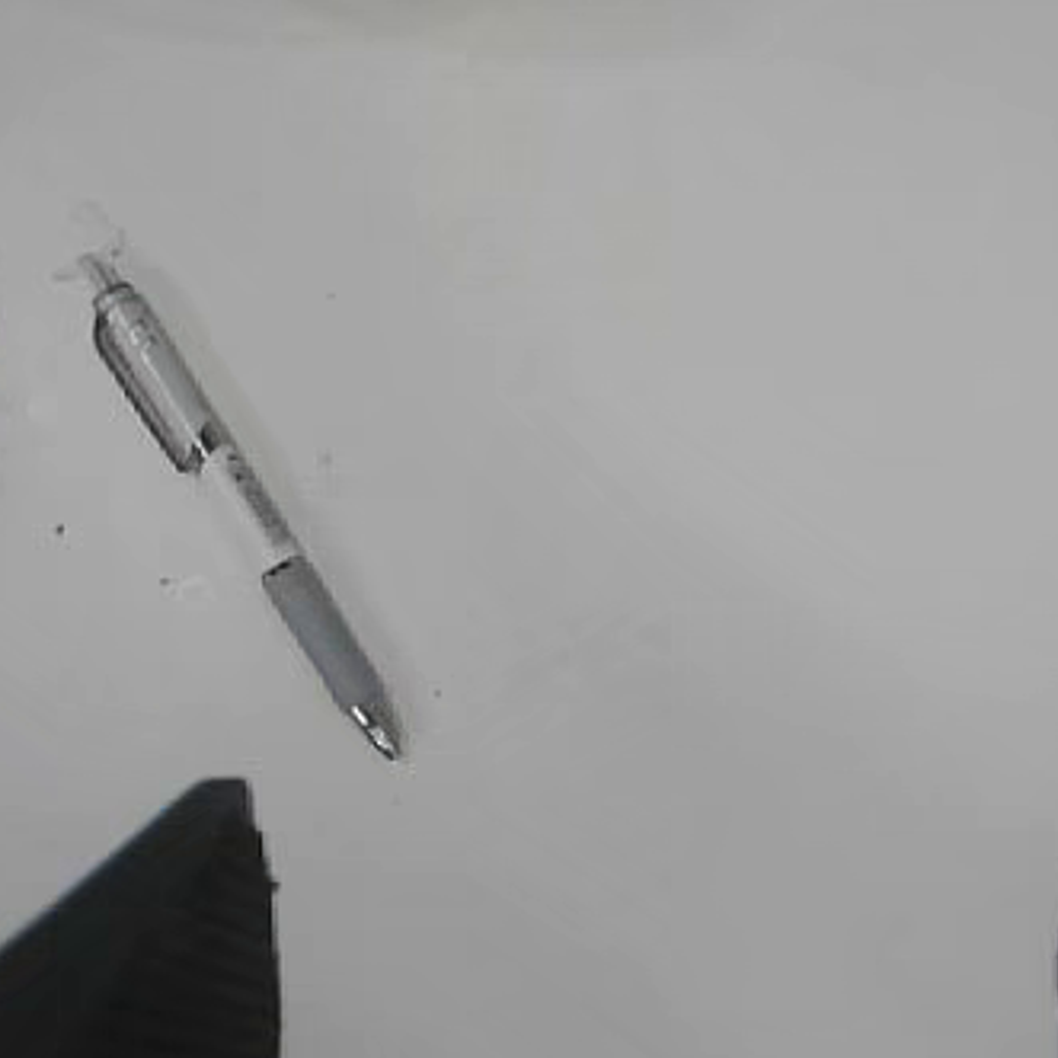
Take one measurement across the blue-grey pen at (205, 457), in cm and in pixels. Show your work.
Physical size ≈ 15.1 cm
Edge pixels: (80, 261), (394, 754)
Size in the image = sqrt((394 - 80)^2 + (754 - 261)^2) = 585 px
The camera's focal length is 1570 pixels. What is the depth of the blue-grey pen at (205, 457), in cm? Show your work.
Depth = focal length * physical size / size in the image = 1570 * 15.1 / 585 = 40.5 cm
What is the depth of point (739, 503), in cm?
40.5
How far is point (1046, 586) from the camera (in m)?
0.405
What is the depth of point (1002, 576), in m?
0.405
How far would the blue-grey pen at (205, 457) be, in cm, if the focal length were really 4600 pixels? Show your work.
Depth = focal length * physical size / size in the image = 4600 * 15.1 / 585 = 118.7 cm
